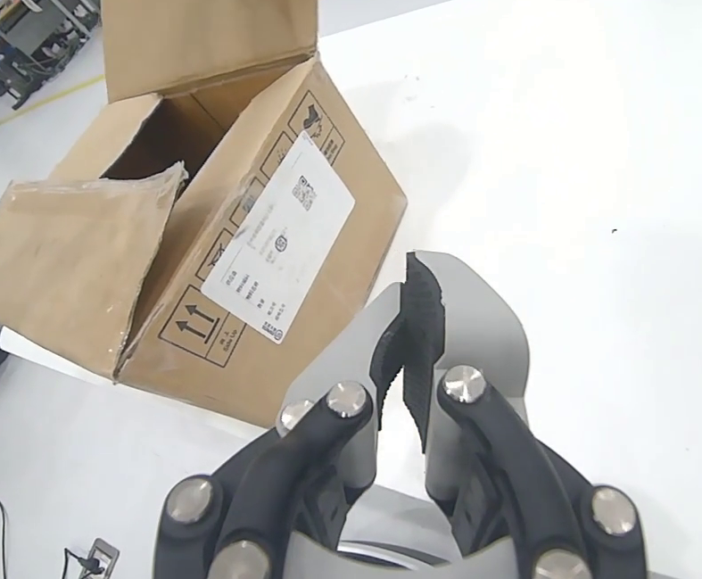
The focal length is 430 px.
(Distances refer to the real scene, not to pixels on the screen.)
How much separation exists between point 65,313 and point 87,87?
4.43 metres

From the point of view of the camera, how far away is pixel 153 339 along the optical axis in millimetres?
241

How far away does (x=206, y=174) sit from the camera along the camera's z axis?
0.29m

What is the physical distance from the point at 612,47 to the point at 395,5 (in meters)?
1.94

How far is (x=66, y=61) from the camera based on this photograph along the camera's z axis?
4.84 meters

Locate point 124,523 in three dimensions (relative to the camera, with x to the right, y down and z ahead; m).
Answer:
(-0.624, 0.639, 1.232)

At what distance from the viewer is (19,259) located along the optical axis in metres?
0.36

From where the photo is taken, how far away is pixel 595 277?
0.919ft

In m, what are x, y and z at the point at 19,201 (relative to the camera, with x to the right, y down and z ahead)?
(-0.301, -0.080, 0.413)

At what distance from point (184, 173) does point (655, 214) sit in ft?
1.01

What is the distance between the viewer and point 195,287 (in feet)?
0.84

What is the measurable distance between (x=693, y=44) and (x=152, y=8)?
48.9cm

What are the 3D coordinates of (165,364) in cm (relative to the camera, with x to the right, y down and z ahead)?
(-10.2, 4.1, 24.9)

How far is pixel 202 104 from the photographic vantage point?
0.40m

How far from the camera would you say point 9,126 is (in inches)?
180.00

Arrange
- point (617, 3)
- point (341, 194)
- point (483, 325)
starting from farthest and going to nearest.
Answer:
point (617, 3), point (341, 194), point (483, 325)

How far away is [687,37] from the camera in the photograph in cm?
33.0

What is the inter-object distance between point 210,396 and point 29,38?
19.968ft

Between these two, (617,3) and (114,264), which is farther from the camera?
(617,3)

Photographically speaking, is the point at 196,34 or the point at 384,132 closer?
the point at 196,34

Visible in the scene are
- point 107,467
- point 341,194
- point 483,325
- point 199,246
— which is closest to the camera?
point 483,325

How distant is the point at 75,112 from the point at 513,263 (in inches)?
167.17
